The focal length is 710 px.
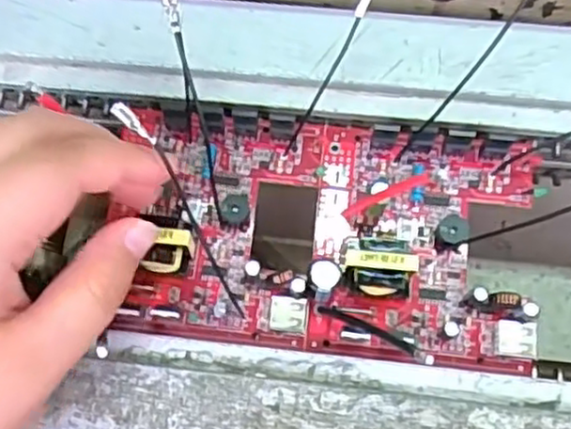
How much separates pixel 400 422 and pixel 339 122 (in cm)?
12.4

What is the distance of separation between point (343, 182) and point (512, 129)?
72mm

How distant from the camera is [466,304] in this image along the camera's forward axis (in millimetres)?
278

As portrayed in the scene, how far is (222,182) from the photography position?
11.54 inches

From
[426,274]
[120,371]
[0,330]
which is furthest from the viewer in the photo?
[426,274]

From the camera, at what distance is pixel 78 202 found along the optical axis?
0.693 ft

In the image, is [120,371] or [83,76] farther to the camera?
[83,76]

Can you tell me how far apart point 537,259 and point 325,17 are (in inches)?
7.22

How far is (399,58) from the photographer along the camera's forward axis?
0.297 meters

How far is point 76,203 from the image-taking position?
0.211 meters

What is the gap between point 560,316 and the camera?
0.380 m

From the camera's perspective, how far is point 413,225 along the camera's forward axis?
287mm

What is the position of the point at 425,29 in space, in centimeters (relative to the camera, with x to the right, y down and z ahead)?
(5.9, -7.7, 30.1)

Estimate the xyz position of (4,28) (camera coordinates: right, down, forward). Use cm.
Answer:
(-12.0, -7.9, 29.8)

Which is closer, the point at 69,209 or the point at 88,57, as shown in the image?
the point at 69,209

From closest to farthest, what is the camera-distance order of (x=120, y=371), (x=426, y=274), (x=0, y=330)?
(x=0, y=330) → (x=120, y=371) → (x=426, y=274)

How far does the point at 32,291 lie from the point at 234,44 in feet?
0.461

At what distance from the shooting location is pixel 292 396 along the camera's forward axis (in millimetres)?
255

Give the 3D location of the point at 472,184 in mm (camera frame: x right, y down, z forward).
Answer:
(76, -12, 293)

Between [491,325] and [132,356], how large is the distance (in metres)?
0.136

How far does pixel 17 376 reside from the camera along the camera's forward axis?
0.642 feet

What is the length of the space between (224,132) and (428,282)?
0.103 meters
